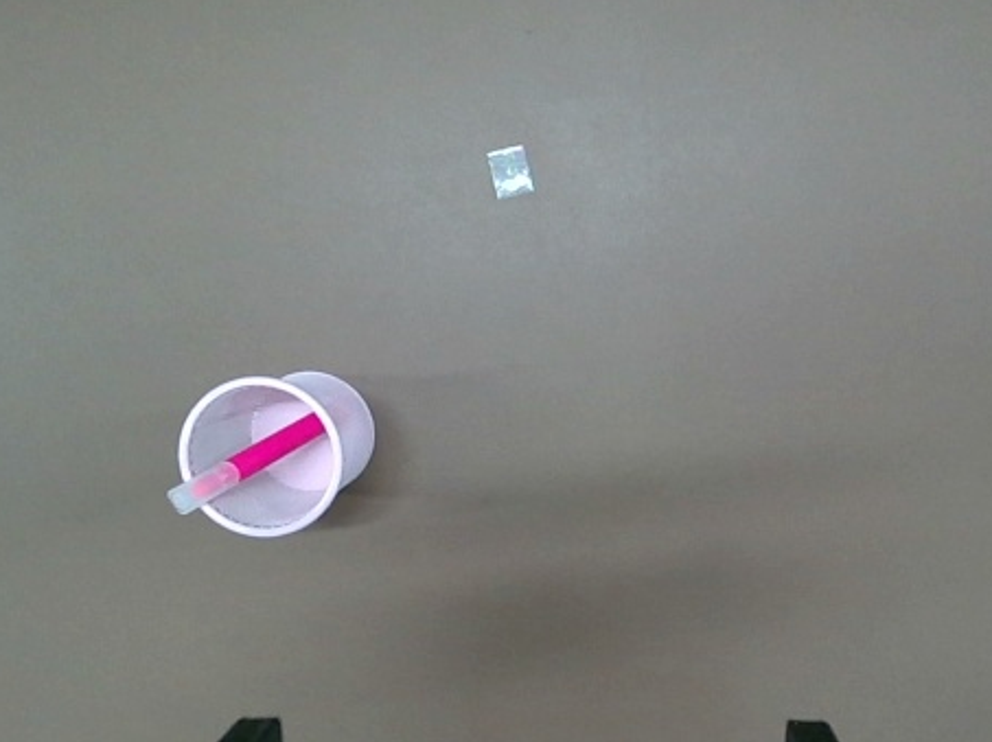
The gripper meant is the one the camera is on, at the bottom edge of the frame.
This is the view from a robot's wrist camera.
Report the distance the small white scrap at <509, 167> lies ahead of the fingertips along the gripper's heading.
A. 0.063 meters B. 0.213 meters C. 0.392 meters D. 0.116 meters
C.
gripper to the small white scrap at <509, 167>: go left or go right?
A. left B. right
A.
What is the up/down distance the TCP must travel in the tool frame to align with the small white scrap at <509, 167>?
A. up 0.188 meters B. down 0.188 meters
A.
